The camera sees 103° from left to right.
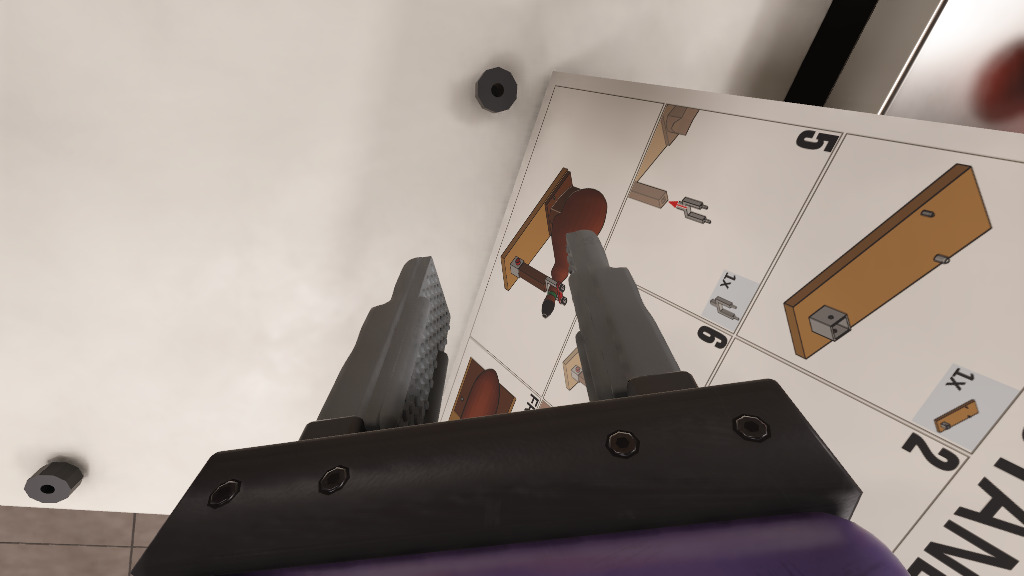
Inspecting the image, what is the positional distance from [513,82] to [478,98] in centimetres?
2.6

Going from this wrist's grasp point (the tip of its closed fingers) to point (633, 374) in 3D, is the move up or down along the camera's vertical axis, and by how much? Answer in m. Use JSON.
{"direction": "down", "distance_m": 0.021}

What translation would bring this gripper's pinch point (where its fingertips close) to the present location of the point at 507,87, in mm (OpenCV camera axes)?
(0, -131, 124)

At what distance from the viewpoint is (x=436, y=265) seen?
0.329m

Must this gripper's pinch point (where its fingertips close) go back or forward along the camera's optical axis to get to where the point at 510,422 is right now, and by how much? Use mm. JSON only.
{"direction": "back", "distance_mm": 88}

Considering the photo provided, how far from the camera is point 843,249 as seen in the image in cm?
17.7

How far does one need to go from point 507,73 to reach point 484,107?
0.086 feet

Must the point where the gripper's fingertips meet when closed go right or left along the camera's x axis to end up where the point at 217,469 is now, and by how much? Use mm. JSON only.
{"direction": "left", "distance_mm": 46}

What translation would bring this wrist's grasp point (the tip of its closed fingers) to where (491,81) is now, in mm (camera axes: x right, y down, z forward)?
(-11, -133, 121)

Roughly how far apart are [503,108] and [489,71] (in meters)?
0.024

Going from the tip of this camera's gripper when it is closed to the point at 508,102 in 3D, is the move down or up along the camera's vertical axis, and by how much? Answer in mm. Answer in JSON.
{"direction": "up", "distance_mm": 122}

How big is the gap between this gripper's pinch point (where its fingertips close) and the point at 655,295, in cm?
11.7

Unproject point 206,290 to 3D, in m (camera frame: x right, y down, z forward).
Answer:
(-0.221, 0.002, 0.299)

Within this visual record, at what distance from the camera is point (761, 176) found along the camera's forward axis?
0.654 ft

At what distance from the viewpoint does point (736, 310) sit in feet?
0.674

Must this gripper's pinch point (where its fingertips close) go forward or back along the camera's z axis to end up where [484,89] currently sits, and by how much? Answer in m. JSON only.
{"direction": "forward", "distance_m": 0.122}

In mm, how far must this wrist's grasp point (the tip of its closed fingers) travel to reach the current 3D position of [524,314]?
152

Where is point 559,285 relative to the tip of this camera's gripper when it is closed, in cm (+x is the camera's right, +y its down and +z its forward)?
(3.5, 0.2, 12.8)

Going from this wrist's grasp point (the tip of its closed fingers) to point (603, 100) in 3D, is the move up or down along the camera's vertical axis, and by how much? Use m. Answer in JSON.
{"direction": "up", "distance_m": 0.115}

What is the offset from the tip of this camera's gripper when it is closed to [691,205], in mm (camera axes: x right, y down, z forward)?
(99, -40, 69)
